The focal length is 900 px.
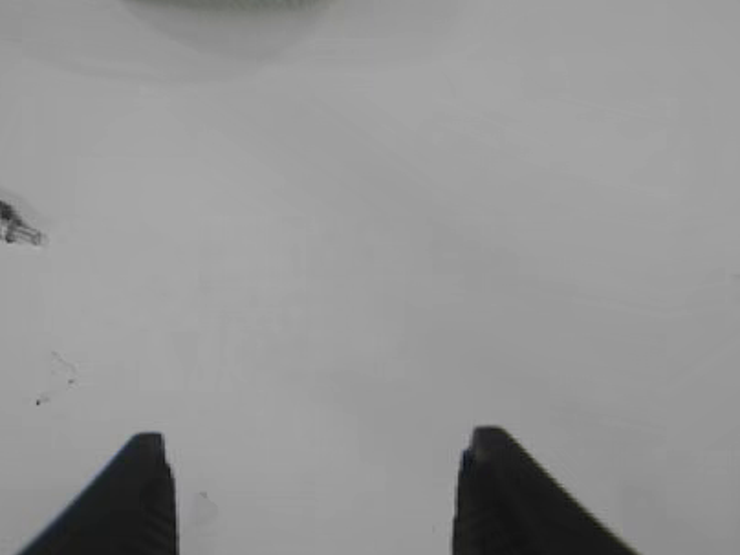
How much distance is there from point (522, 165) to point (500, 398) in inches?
3.91

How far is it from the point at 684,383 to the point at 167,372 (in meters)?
0.219

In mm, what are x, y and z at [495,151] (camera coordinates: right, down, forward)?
(54, -54, 389)

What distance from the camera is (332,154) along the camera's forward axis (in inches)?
15.49

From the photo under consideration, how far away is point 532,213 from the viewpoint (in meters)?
0.387

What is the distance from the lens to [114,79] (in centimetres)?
40.1

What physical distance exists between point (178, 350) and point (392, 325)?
9.5cm

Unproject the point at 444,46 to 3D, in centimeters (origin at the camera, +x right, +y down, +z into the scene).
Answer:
(3.2, -10.0, 39.2)

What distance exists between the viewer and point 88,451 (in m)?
0.395

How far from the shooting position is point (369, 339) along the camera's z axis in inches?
15.31

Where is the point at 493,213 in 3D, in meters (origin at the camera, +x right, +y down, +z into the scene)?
(0.053, -0.027, 0.388)

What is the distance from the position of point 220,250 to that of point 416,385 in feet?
0.342

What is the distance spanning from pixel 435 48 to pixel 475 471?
0.311m

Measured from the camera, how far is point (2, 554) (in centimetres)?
39.5

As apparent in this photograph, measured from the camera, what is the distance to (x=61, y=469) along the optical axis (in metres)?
0.395

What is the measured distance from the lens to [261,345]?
39.2cm

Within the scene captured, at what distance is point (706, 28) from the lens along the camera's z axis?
38.5 cm

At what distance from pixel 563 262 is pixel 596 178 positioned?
3.8 centimetres
